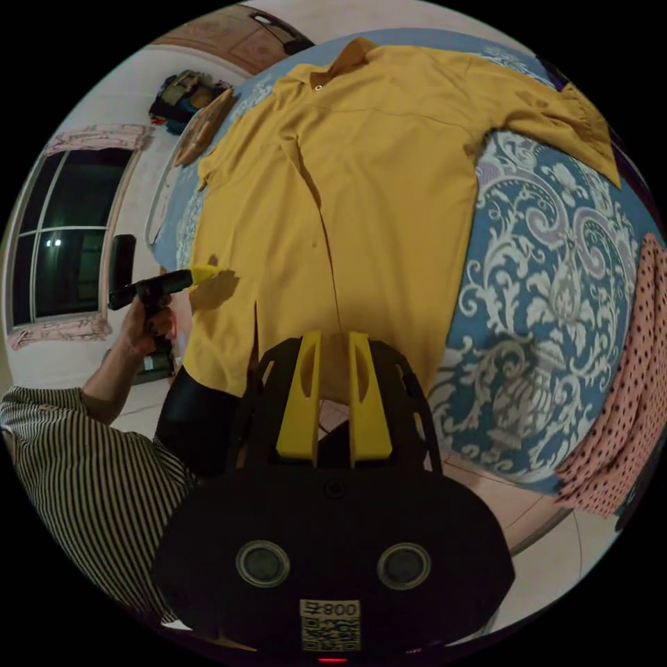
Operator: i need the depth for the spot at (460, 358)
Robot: 20.5cm
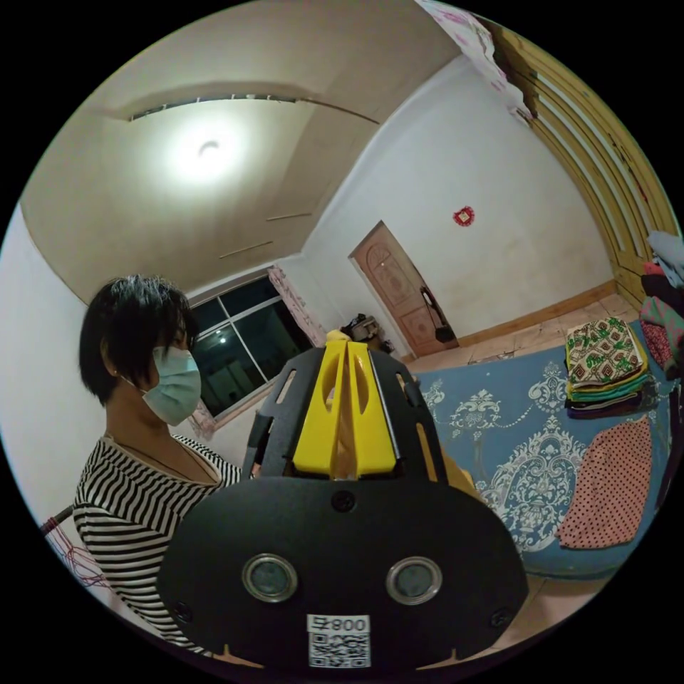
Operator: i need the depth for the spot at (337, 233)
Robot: 440.6cm
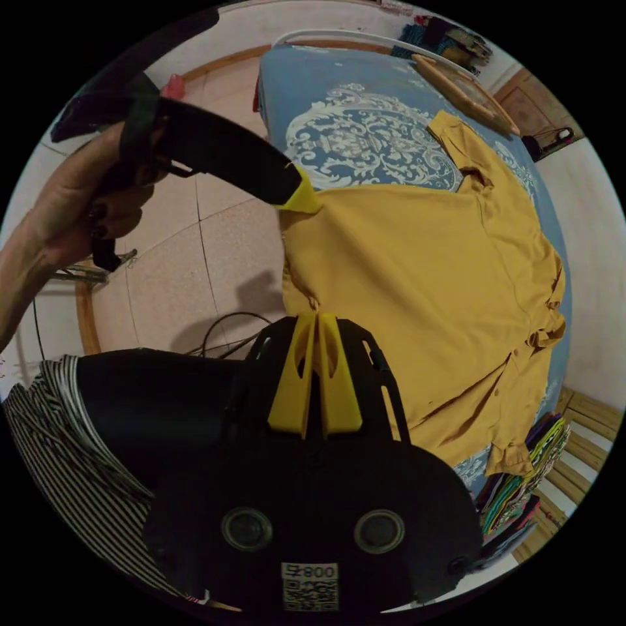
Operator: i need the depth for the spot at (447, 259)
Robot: 21.9cm
